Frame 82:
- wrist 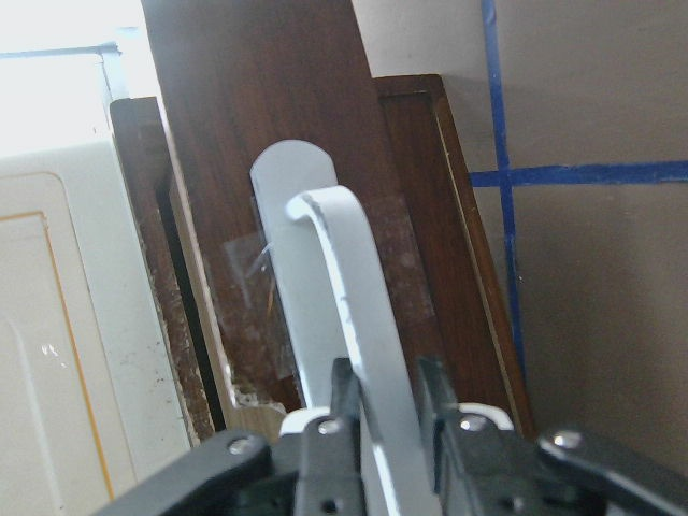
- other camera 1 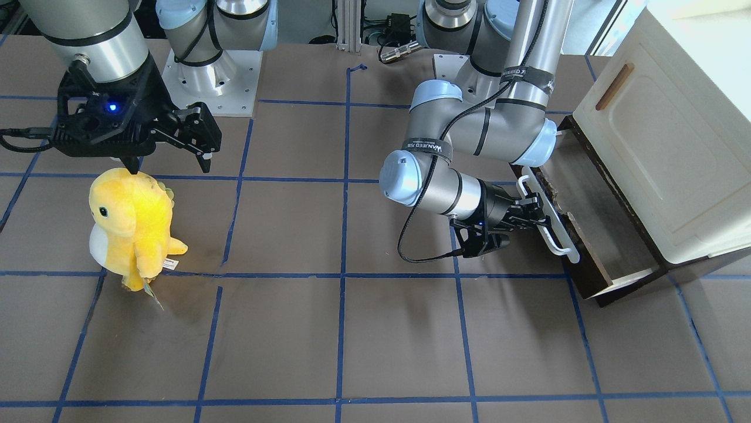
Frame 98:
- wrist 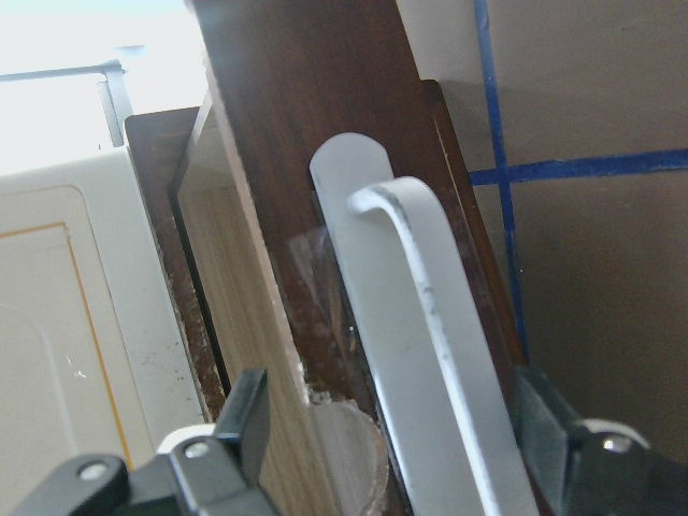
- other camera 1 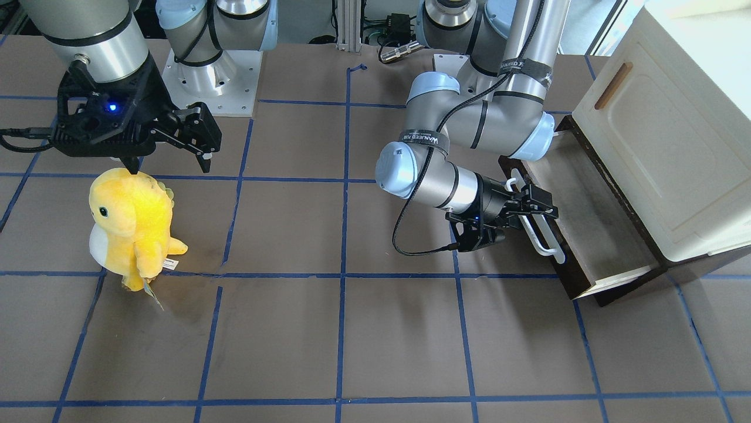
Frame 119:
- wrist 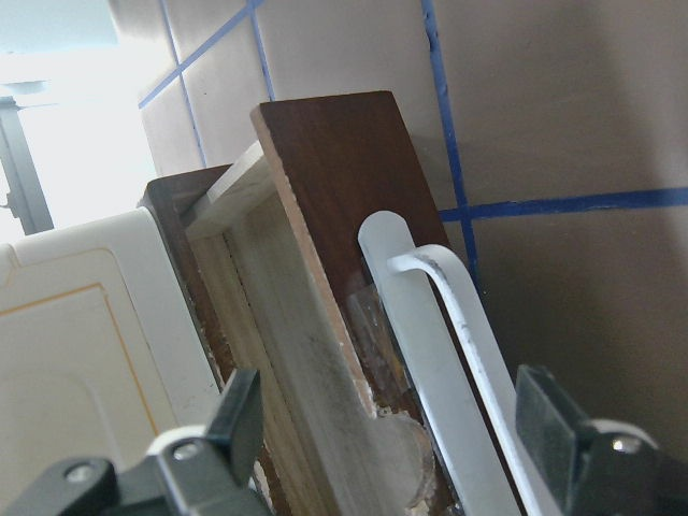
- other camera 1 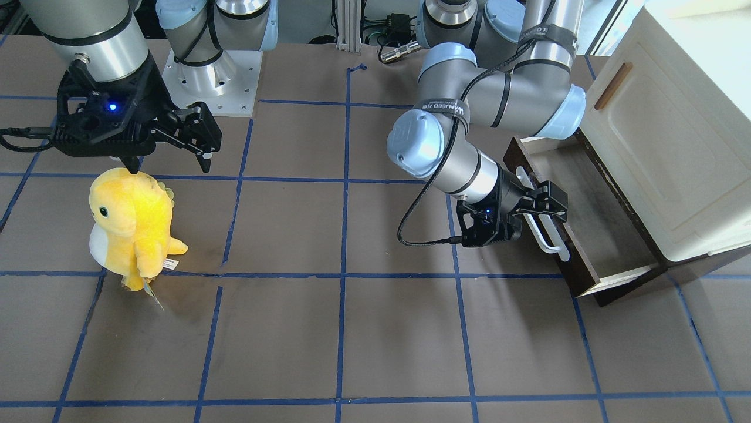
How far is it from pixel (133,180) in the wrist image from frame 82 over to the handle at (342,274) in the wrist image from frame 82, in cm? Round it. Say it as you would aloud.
sixteen centimetres
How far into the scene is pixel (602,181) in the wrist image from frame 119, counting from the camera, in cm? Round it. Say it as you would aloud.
twenty-nine centimetres
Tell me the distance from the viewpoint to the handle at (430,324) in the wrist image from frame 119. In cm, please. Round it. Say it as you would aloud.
twenty-two centimetres
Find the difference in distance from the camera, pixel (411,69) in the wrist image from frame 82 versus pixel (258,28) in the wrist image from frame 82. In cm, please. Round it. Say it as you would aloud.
eighteen centimetres
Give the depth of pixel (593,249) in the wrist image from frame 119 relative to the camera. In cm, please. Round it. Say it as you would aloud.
thirty-one centimetres
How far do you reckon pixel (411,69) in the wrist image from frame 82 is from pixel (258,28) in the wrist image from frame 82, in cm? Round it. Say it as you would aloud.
twenty centimetres
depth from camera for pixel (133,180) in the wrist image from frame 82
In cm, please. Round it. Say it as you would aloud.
twenty-five centimetres
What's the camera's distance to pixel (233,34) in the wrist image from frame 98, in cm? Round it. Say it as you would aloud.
seventeen centimetres
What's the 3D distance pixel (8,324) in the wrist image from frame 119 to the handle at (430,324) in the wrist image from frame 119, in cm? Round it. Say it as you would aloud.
twenty-one centimetres
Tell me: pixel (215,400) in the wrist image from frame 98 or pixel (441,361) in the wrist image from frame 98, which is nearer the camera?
pixel (441,361) in the wrist image from frame 98
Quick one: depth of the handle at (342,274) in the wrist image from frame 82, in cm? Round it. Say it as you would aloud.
fourteen centimetres
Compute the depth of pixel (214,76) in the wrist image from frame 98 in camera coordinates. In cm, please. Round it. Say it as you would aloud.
seventeen centimetres
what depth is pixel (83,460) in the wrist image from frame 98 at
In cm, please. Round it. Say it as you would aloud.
ten centimetres
